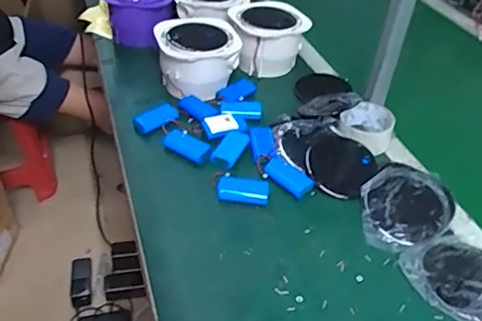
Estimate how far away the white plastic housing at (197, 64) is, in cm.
88.9
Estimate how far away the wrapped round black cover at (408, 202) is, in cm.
66.5
